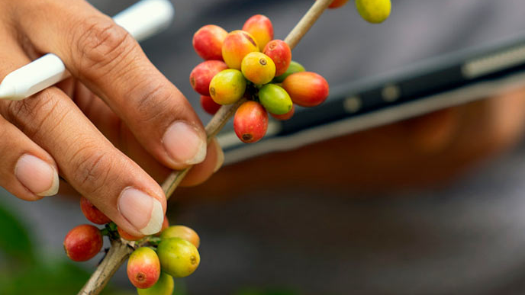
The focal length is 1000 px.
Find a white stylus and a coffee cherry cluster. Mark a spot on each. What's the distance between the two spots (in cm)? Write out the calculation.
White stylus: at (53, 64), depth ≈ 32.2 cm
Coffee cherry cluster: at (252, 75), depth ≈ 29.4 cm
Offset across the image ≈ 6.5 cm
Depth offset = 32.2 − 29.4 = 2.8 cm
Distance = √(offset across the image² + depth offset²) = √(6.5² + 2.8²) = 7.1 cm
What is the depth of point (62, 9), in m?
0.334
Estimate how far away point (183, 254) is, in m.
0.302
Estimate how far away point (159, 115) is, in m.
0.315
